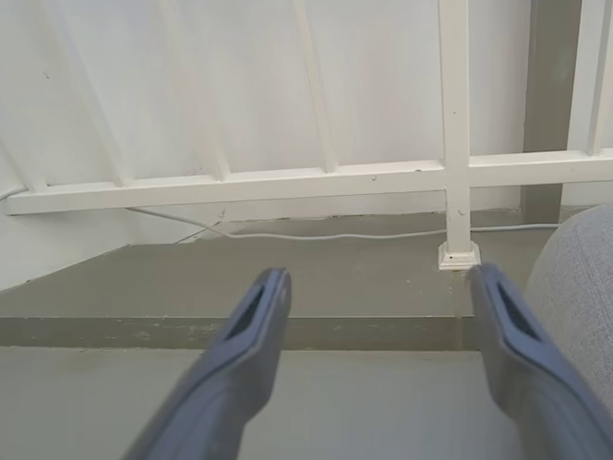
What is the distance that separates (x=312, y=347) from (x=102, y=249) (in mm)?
578

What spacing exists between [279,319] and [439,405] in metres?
0.596

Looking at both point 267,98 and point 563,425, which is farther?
point 267,98

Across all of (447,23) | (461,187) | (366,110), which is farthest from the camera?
(366,110)

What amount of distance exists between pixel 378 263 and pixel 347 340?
0.526 ft

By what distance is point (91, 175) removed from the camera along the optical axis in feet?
3.236

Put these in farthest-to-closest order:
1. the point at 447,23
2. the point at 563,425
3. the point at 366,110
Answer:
the point at 366,110, the point at 447,23, the point at 563,425

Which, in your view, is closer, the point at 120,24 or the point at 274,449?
the point at 274,449

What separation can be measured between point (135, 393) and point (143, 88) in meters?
0.605

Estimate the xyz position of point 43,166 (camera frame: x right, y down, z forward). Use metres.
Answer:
(-0.499, -0.120, 0.928)

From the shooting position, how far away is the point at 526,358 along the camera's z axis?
0.249 feet

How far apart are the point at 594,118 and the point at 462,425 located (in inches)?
18.52

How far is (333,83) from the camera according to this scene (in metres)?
0.909

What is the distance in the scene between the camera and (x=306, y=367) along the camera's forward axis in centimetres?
73.0

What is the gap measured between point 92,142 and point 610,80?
93.0 centimetres

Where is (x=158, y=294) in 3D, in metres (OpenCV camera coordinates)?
(-0.271, 0.121, 0.873)

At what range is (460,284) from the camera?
2.349 ft

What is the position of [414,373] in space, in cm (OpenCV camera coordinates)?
(16.7, 22.1, 67.0)

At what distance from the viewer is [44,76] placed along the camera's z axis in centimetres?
89.1

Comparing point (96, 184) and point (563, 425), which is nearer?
point (563, 425)

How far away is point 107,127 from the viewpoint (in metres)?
0.817

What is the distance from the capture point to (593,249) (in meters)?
0.344

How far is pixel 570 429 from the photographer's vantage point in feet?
0.204
